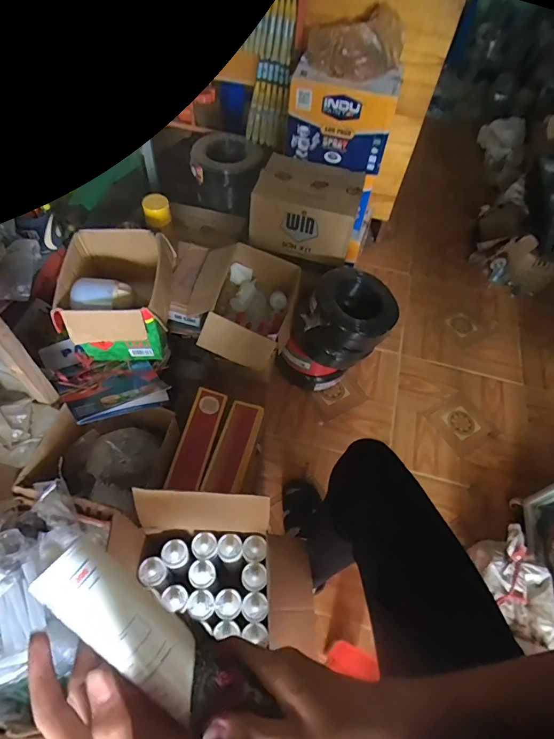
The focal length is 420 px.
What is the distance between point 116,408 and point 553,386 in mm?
1300

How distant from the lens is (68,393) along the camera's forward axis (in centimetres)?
92.1

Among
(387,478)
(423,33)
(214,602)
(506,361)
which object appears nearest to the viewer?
(387,478)

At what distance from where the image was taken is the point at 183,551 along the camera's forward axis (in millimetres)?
807

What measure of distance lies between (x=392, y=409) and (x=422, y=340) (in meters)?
0.313

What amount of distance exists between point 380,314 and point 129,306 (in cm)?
61.7

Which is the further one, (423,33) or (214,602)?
(423,33)

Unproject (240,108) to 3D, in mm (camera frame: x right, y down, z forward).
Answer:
(-150, -1082, 1736)

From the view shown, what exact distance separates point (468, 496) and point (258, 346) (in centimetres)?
71.1

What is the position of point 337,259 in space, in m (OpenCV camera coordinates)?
(0.173, -0.317, 1.205)

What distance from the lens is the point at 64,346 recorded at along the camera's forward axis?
3.372 ft

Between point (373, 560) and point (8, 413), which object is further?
point (8, 413)

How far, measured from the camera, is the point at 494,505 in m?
1.164

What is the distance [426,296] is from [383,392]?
1.428 ft

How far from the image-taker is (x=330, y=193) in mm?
1126

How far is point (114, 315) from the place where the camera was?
886 mm

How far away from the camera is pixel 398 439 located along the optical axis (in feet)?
4.007

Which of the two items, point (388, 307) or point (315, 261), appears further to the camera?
point (315, 261)

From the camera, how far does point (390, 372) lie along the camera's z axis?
1.352 meters

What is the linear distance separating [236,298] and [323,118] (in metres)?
0.534

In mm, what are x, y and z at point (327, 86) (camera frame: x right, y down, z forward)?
(127, -715, 1057)

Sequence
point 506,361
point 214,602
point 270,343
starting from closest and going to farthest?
point 214,602 → point 270,343 → point 506,361

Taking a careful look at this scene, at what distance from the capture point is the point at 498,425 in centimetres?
126.2
